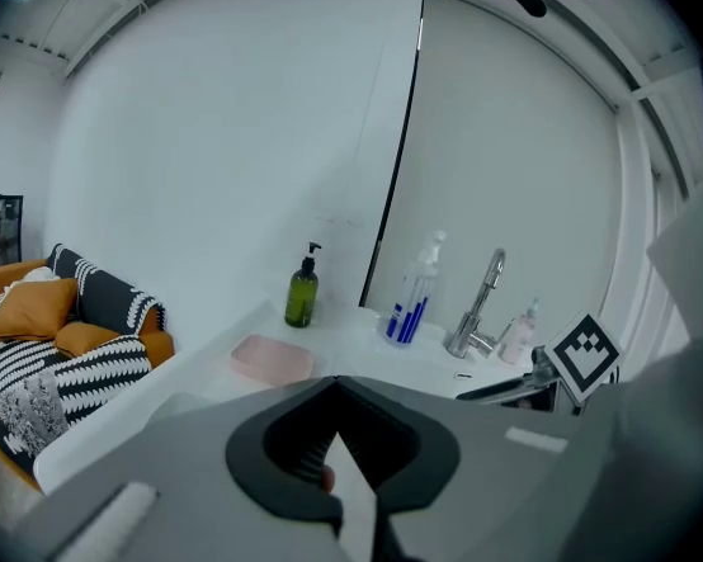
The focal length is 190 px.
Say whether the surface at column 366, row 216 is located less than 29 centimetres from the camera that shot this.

No.

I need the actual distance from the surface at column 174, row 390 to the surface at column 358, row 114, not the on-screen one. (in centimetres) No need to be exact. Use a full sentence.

The surface at column 174, row 390 and the surface at column 358, row 114 are 62 centimetres apart.

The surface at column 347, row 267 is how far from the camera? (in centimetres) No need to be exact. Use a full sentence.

Measured from the camera, the surface at column 347, row 267 is 46 centimetres away.

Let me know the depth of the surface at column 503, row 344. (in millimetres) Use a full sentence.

In this image, the depth of the surface at column 503, row 344 is roughly 469 millimetres.

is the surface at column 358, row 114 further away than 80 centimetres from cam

No.

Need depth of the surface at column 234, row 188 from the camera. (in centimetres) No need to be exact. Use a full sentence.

The distance between the lens and the surface at column 234, row 188 is 43 centimetres.

